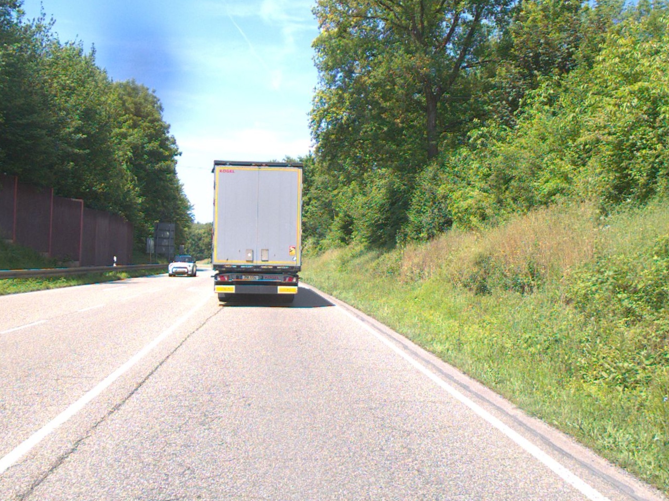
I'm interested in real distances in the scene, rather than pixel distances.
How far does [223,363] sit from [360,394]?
3.01 meters

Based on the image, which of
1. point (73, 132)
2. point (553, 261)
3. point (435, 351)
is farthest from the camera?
point (73, 132)

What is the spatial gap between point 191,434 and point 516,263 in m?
12.3

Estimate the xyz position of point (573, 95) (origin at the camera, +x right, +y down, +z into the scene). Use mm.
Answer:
(7537, -4684, 27227)

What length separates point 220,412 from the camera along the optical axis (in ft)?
27.0

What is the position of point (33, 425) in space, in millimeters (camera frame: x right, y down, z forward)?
(-2625, 1456, 7337)

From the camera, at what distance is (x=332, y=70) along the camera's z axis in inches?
1649

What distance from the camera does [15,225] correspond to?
4323 cm

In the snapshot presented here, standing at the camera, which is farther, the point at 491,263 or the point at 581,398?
the point at 491,263

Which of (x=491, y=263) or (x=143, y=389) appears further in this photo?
(x=491, y=263)

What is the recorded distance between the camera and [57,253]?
157 ft

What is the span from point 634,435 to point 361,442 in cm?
217

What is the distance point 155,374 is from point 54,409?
2568 mm

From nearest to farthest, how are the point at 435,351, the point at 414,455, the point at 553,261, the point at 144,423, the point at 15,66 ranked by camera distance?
the point at 414,455, the point at 144,423, the point at 435,351, the point at 553,261, the point at 15,66

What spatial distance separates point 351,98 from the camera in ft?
162

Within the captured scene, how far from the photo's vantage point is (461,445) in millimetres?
6921

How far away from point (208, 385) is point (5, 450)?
3.66m

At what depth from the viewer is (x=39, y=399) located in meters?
8.64

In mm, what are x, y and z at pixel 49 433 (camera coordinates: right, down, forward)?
(-2397, 1468, 7074)

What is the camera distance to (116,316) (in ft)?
65.4

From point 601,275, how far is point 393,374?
4500 mm

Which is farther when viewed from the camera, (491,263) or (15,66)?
(15,66)

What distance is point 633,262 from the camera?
12517mm
